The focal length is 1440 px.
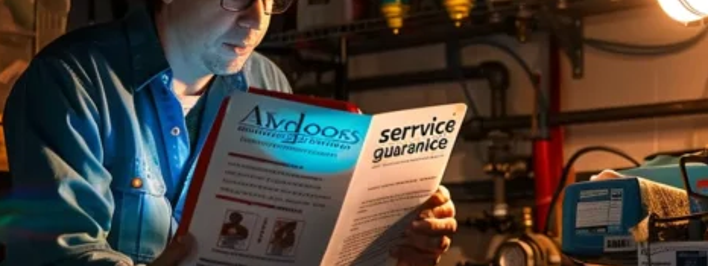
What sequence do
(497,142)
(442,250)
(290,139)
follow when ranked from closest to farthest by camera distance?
1. (290,139)
2. (442,250)
3. (497,142)

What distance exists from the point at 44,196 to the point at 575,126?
1.52m

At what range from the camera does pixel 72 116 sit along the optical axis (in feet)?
6.52

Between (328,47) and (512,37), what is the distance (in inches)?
20.5

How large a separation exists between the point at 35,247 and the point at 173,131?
338mm

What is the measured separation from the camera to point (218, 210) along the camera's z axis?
170cm

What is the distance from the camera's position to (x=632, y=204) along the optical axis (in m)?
2.28

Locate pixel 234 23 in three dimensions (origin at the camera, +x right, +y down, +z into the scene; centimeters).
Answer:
(-18, -16, 214)

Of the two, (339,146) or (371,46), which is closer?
(339,146)

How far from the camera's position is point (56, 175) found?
75.6 inches

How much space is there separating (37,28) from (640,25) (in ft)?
4.36

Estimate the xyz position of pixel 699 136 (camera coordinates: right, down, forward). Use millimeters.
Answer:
(704, 6, 2897)

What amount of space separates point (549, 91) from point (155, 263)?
63.0 inches

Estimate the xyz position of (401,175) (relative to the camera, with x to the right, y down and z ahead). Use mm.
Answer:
(61, 54, 1830)

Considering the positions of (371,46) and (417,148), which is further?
(371,46)

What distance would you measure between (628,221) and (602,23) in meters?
0.91

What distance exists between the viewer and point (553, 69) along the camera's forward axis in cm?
317

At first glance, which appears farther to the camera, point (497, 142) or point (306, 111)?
point (497, 142)

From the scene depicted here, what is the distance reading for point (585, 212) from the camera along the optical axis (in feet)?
7.73

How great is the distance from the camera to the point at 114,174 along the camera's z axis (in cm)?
208

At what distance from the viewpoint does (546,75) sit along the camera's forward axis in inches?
126

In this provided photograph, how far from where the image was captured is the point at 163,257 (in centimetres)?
173

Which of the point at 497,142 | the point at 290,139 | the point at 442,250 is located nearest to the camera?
the point at 290,139
